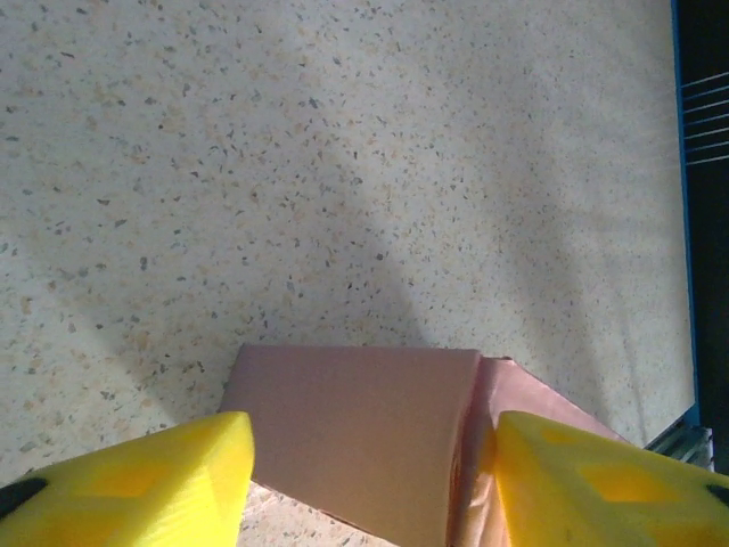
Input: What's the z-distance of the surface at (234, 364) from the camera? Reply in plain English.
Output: Roughly 0.161 m from the viewpoint.
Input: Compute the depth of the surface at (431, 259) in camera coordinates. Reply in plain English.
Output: 0.235 m or so.
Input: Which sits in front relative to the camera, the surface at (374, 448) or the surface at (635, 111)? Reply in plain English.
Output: The closer one is the surface at (374, 448).
